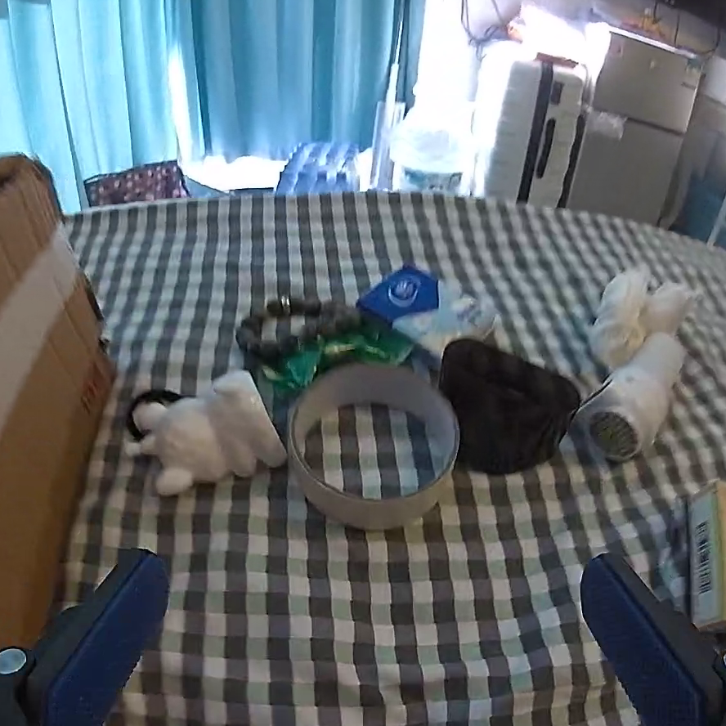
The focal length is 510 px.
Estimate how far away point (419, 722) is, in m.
0.176
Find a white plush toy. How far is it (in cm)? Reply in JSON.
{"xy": [213, 436], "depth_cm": 23.0}
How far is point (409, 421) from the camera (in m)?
0.274
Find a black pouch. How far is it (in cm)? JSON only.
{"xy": [508, 414], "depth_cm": 23.7}
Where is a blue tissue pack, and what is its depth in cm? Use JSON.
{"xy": [417, 300], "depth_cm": 30.3}
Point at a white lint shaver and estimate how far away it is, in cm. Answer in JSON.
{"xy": [629, 400], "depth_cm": 24.2}
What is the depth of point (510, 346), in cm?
30.7
